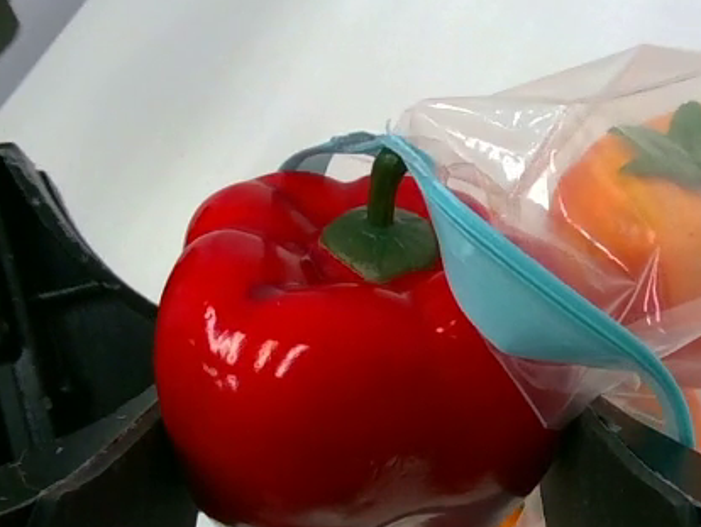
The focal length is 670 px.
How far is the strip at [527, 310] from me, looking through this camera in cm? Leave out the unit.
9.3

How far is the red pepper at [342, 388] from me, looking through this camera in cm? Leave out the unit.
9.4

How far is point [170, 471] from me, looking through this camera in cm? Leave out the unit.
11.4

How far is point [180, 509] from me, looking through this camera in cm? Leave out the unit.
12.0

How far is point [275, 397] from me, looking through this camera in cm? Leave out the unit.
9.4

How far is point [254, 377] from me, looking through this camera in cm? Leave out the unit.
9.4

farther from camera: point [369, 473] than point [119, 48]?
No

